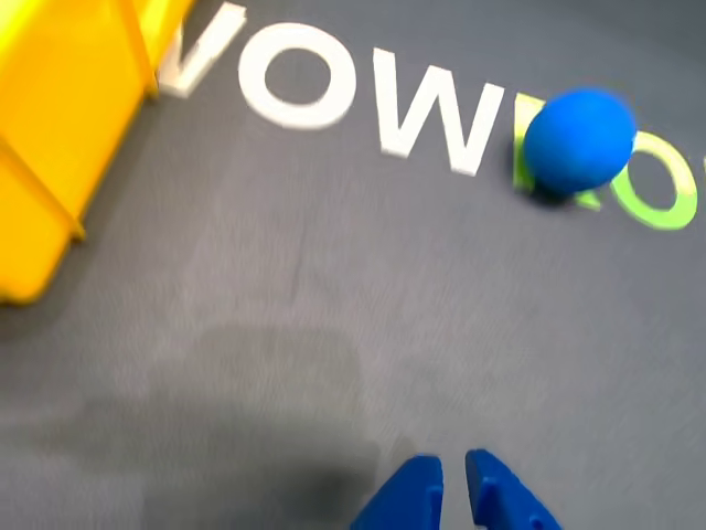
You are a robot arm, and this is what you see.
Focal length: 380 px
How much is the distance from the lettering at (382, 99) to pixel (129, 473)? 16.9cm
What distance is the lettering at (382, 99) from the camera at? 17.6cm
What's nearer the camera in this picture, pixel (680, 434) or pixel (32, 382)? pixel (32, 382)
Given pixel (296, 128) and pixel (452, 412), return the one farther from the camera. pixel (296, 128)
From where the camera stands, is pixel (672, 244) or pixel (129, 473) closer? pixel (129, 473)
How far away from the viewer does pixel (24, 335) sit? 11.3cm
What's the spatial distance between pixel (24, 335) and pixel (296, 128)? 11.8cm
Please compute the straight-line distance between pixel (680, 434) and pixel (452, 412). 9.3cm
